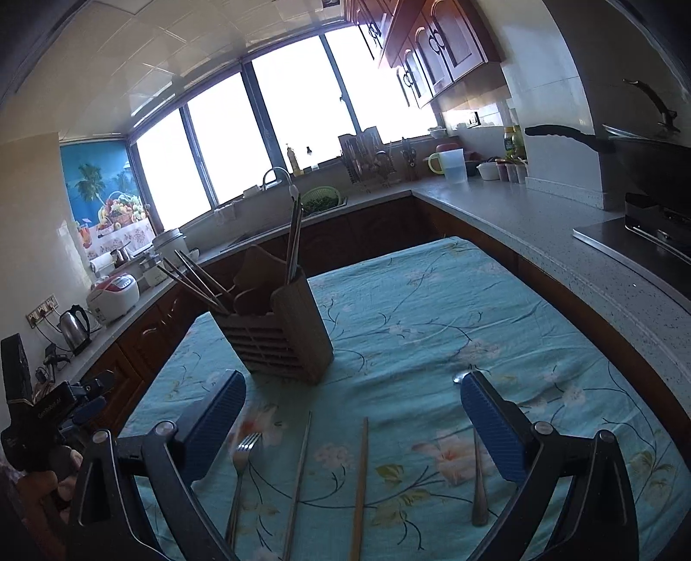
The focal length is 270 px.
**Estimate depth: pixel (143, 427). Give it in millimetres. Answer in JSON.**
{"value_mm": 331}

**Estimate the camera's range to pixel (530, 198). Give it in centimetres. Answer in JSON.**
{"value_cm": 60.9}

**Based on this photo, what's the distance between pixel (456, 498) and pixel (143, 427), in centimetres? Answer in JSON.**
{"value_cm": 50.6}

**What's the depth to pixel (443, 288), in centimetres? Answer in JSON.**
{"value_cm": 45.3}

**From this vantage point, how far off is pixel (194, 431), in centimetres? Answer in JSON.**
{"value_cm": 6.5}

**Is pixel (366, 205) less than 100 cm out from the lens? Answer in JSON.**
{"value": false}

